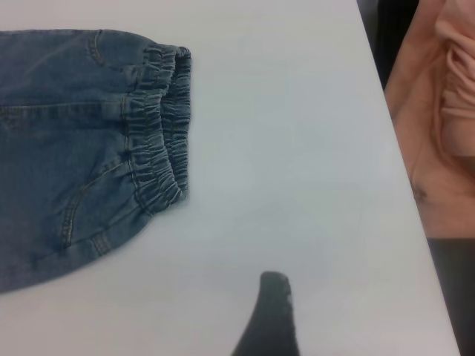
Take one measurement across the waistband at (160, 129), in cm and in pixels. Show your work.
Actual size ≈ 6.8 cm
Opposite edges: (127, 129), (188, 129)
Apparent size = 188 − 127 = 61 px
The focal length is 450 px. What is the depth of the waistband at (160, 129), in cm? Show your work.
Depth = focal length × actual size ÷ apparent size = 450 × 6.8 ÷ 61 = 50.2 cm
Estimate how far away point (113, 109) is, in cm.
51.7
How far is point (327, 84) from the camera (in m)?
0.57
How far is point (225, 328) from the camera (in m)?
0.41
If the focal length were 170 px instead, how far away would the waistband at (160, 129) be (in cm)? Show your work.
Depth = focal length × actual size ÷ apparent size = 170 × 6.8 ÷ 61 = 19.0 cm
